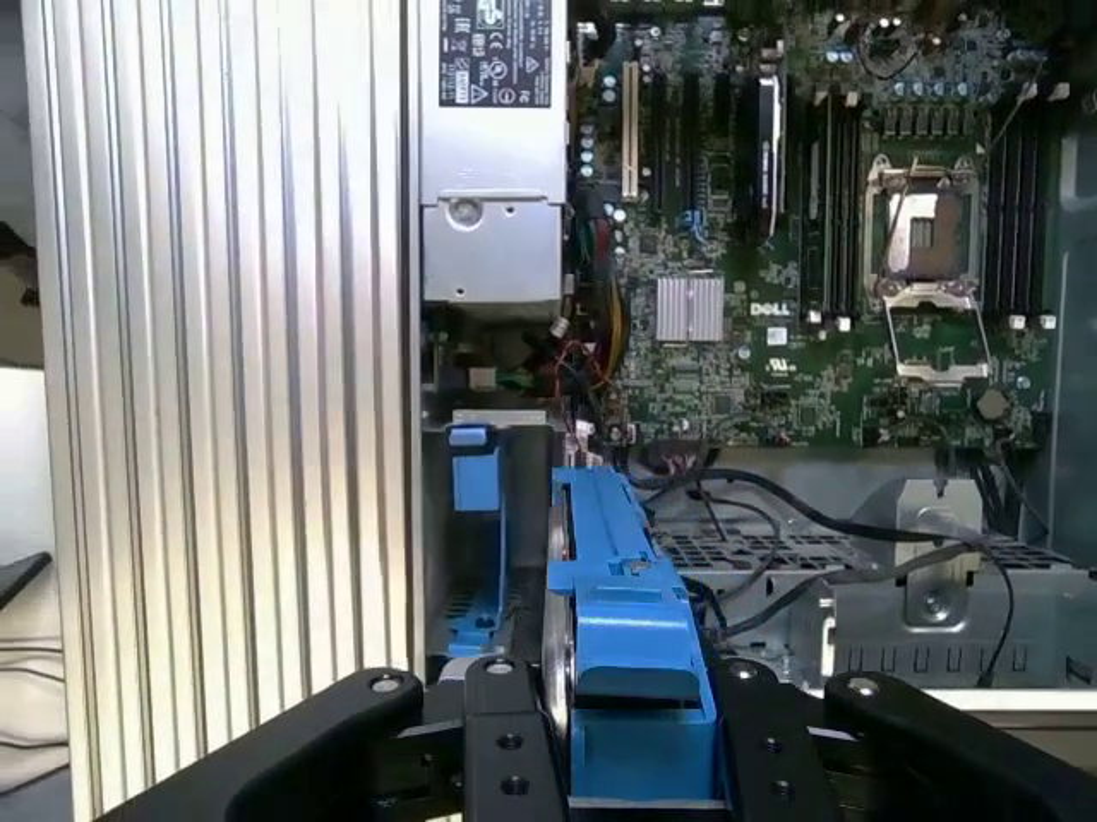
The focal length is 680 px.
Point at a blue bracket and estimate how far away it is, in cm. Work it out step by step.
Location: (645, 706)
Endpoints: (575, 641), (694, 627)
Size in the image = sqrt((694 - 575)**2 + (641 - 627)**2) = 120 px
Real size ~ 1.8 cm
Distance = focal length * real size / size in the image = 680 * 1.8 / 120 = 10.2 cm
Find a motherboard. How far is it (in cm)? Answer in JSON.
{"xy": [816, 189], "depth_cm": 44.8}
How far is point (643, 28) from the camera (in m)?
0.444
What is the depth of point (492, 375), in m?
0.378
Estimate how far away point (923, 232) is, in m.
0.451
